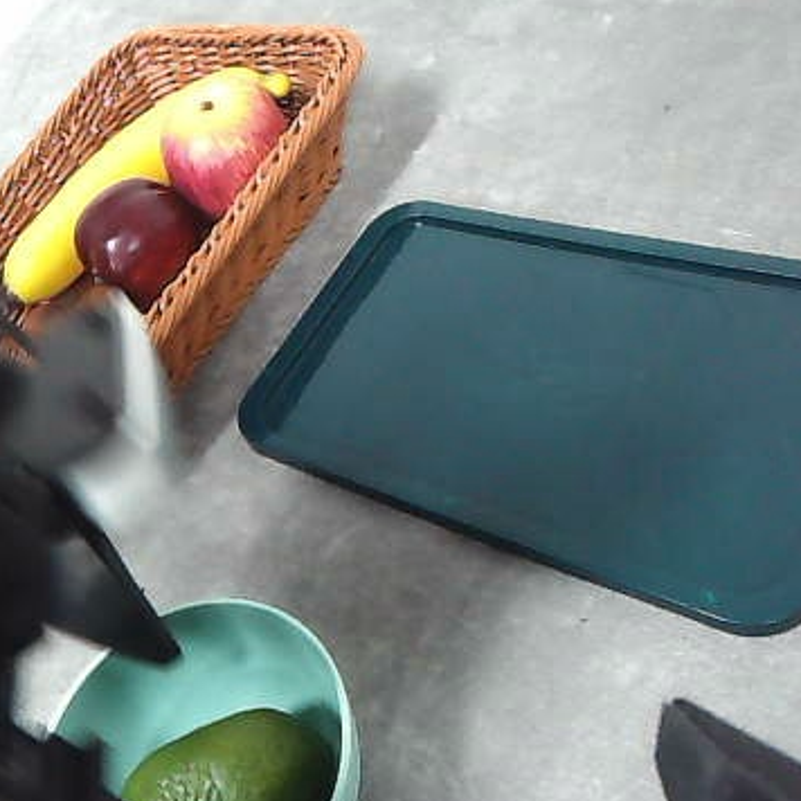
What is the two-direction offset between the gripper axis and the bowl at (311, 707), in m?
right: 0.010 m and down: 0.142 m
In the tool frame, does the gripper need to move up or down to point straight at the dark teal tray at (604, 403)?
down
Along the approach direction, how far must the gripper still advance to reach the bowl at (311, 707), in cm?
22.2 cm
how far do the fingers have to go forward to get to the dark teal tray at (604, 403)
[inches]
11.8 in
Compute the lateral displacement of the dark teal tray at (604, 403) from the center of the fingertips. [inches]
right: 5.2 in
